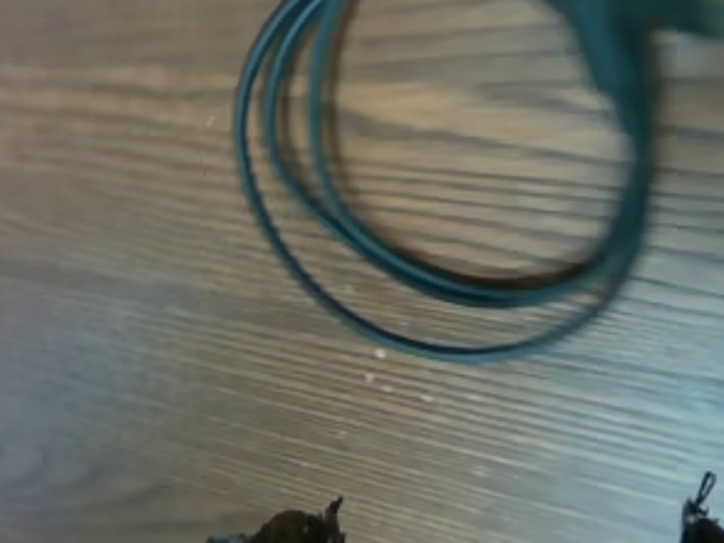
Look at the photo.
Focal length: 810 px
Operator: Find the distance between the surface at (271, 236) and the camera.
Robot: About 25.6 cm.
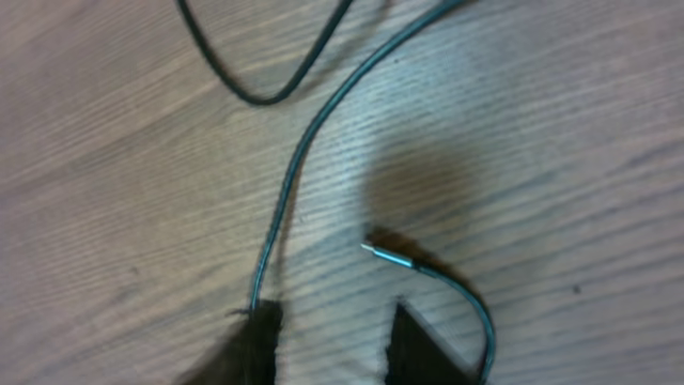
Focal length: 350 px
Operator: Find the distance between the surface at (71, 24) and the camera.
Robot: About 21.5 cm.
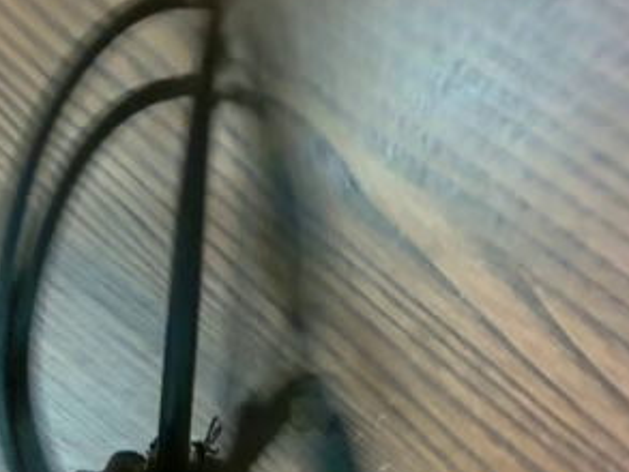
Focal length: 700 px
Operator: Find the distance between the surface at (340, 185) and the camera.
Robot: About 18.8 cm.
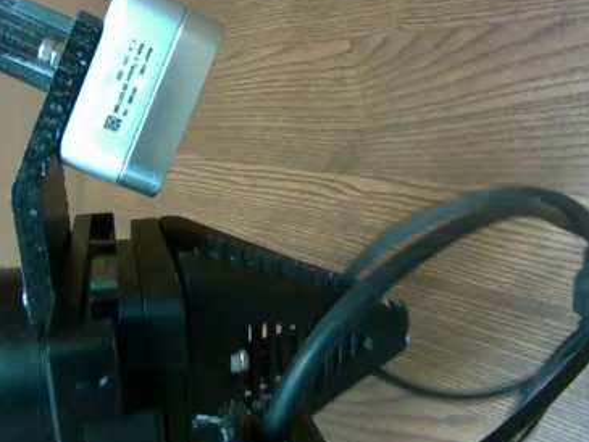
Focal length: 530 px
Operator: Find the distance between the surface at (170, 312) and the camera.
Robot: About 11.2 cm.
